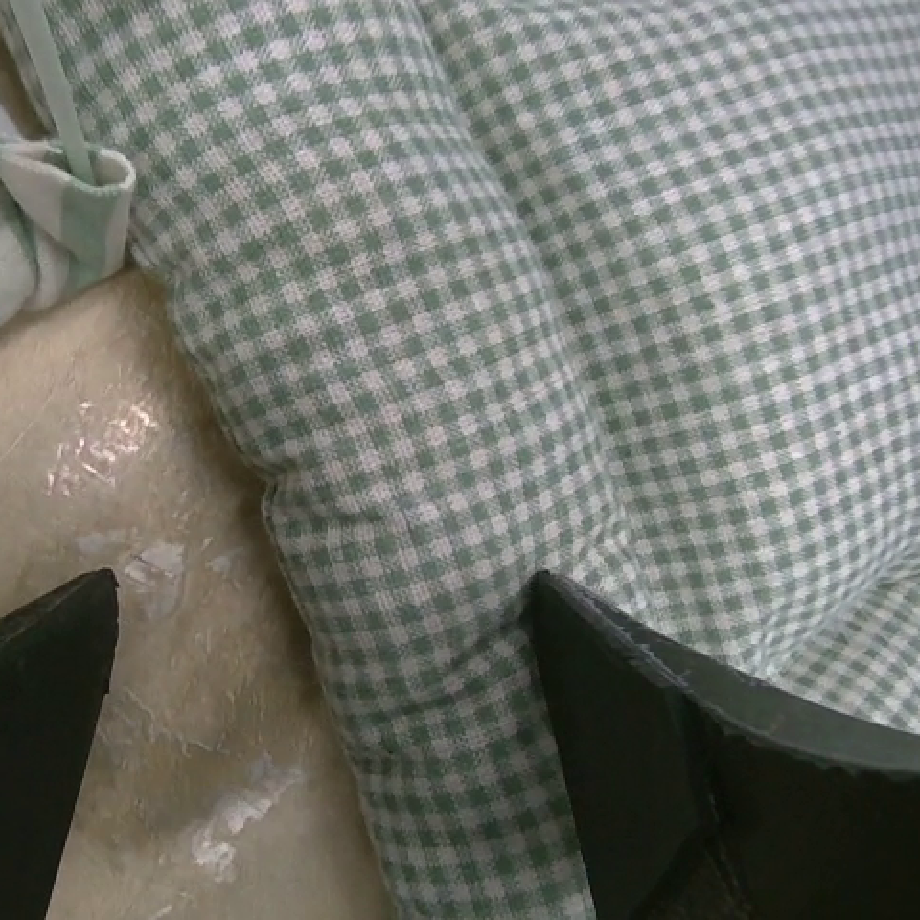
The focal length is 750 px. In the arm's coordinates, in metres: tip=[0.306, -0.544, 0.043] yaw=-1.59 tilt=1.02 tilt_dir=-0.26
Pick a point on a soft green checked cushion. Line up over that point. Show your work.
Soft green checked cushion: pixel (577, 288)
Where the gripper would land: (321, 589)
Error right in the picture ≈ 0.048 m
Error up in the picture ≈ 0.061 m
Picture right, in the arm's axes = (cos(yaw), sin(yaw)) = (cos(-1.59), sin(-1.59)) = (-0.019, -1.000)
Picture up, in the arm's axes = (-sin(yaw), cos(yaw)) = (1.000, -0.019)
Move = error right × picture right + error up × picture up = 0.048 × (-0.019, -1.000) + 0.061 × (1.000, -0.019) = (0.060, -0.049) m
Goal = tip + move = (0.306, -0.544) + (0.060, -0.049) = (0.366, -0.593) m
Distance to move = √(0.060² + (-0.049)²) = 0.077 m
Already lined up (within 0.02 m)? 0.077 ≥ 0.02, so no
